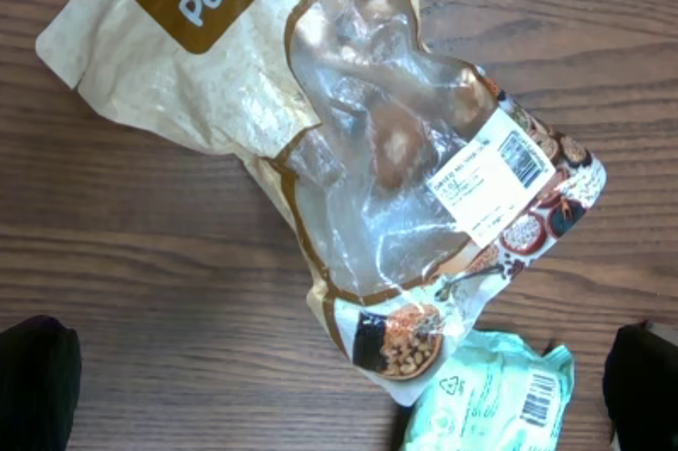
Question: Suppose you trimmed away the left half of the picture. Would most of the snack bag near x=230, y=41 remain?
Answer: no

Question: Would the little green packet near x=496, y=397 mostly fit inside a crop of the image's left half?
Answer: no

